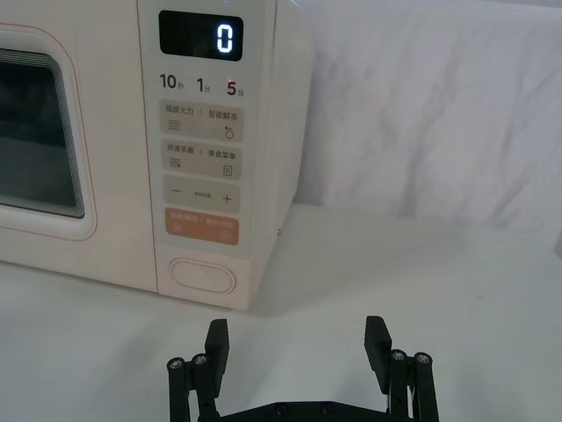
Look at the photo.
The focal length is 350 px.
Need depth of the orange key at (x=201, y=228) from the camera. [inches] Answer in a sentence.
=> The orange key at (x=201, y=228) appears at a camera distance of 10.2 in.
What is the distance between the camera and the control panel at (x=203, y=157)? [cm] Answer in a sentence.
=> The distance between the lens and the control panel at (x=203, y=157) is 23.6 cm.
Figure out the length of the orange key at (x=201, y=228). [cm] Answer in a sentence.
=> The length of the orange key at (x=201, y=228) is about 5.7 cm.
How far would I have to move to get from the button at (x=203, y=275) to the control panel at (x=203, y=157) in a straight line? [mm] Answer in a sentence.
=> distance from the button at (x=203, y=275) to the control panel at (x=203, y=157) is roughly 99 mm
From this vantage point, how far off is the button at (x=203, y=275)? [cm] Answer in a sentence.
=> Relative to the camera, the button at (x=203, y=275) sits at a depth of 28.0 cm.
